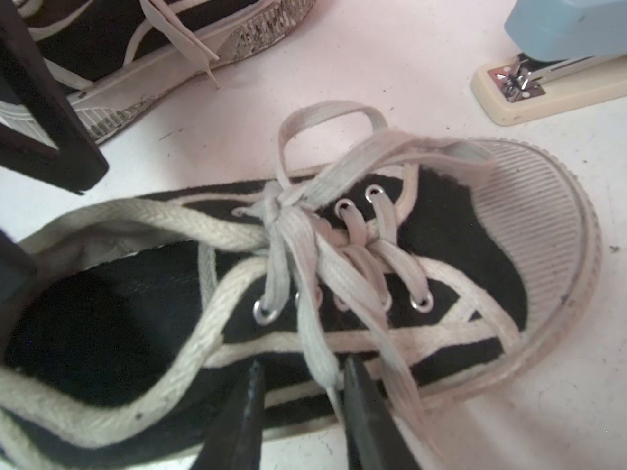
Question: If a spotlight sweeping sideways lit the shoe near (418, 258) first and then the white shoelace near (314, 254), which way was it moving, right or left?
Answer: Left

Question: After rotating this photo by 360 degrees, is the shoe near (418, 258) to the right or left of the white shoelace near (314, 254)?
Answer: Right

